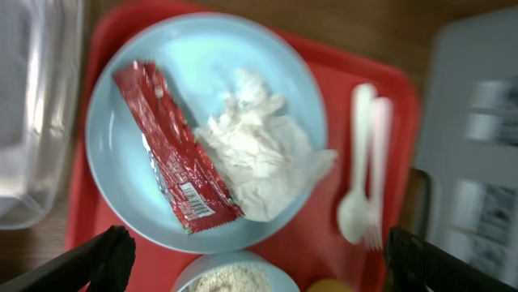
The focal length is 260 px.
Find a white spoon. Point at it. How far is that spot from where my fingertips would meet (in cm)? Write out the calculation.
Where the fingertips would meet: at (256, 239), depth ≈ 9.5 cm
White spoon: at (353, 207), depth ≈ 26.3 cm
Ahead = object depth − fingertip depth = 26.3 − 9.5 = 16.8 cm
Right of the fingertips ≈ 9.5 cm
Down from the fingertips ≈ 2.7 cm
Total distance = √(ahead² + right² + down²) = √(16.8² + 9.5² + 2.7²) = 19.5 cm
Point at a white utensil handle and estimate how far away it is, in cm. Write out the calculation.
Position in the image: (364, 92)
Opposite edges: (355, 188), (365, 83)
Apparent span = √((365 − 355)² + (188 − 83)²) = 105 px
Actual span ≈ 10.2 cm
Distance from the camera = focal length × actual span ÷ apparent span = 260 × 10.2 ÷ 105 = 25.3 cm
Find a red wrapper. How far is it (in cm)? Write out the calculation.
Position in the image: (204, 207)
Opposite edges: (124, 68), (216, 226)
Apparent span = √((216 − 124)² + (226 − 68)²) = 183 px
Actual span ≈ 13.1 cm
Distance from the camera = focal length × actual span ÷ apparent span = 260 × 13.1 ÷ 183 = 18.6 cm
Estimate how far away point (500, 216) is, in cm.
22.3
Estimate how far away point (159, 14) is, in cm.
19.3
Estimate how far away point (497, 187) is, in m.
0.226
